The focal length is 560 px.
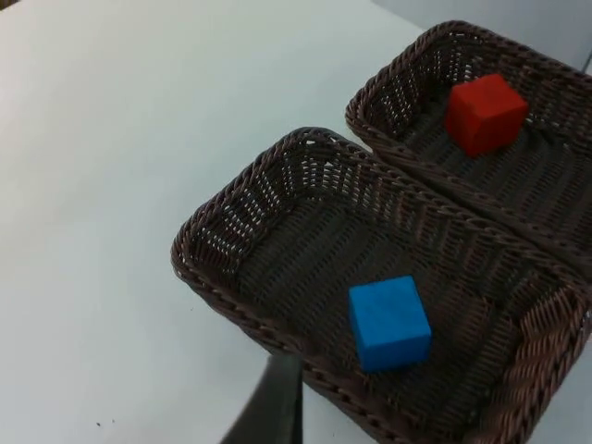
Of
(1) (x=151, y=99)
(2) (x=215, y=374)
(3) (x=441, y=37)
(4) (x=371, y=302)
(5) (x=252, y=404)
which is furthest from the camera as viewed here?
(1) (x=151, y=99)

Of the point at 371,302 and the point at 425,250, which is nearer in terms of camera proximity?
the point at 371,302

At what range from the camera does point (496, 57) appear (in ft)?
1.85

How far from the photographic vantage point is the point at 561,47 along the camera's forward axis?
568mm

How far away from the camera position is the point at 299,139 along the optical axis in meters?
0.51

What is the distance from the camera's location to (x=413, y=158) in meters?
0.48

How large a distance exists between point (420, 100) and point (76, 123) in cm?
36.9

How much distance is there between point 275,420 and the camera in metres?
0.08

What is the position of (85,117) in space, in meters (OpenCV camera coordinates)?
(-0.229, -0.131, 0.621)

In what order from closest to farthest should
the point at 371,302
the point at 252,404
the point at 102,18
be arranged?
the point at 252,404 < the point at 371,302 < the point at 102,18

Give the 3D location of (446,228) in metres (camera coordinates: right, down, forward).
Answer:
(0.126, -0.007, 0.468)

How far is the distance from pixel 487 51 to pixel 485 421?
0.36m

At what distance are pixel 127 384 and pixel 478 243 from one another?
0.30 meters

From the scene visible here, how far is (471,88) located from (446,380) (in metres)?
0.27

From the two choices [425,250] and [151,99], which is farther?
[151,99]

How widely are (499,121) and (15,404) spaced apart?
1.559 feet

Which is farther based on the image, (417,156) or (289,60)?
(289,60)

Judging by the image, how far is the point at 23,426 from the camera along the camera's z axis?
44.0 cm

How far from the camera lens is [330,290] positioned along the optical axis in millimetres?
480

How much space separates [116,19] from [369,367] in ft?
1.79

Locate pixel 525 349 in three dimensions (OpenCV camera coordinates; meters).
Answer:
(0.178, 0.086, 0.439)

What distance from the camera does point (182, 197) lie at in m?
0.56

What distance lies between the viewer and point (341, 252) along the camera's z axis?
1.643 feet
